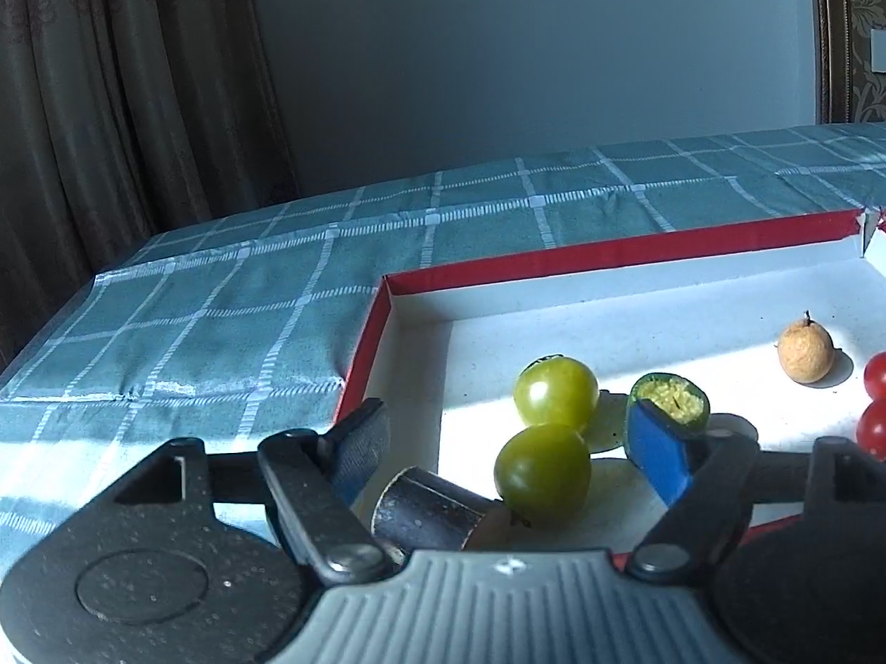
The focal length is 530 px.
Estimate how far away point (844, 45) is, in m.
0.784
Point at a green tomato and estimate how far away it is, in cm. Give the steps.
Pixel: (557, 387)
Opposite edges: (514, 386), (598, 396)
Apparent size = sqrt((598 - 514)**2 + (396 - 386)**2) = 85 px
True size ~ 3.3 cm
Distance from the camera = focal length * true size / apparent size = 530 * 3.3 / 85 = 20.6 cm
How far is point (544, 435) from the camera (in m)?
0.173
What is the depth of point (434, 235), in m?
0.419
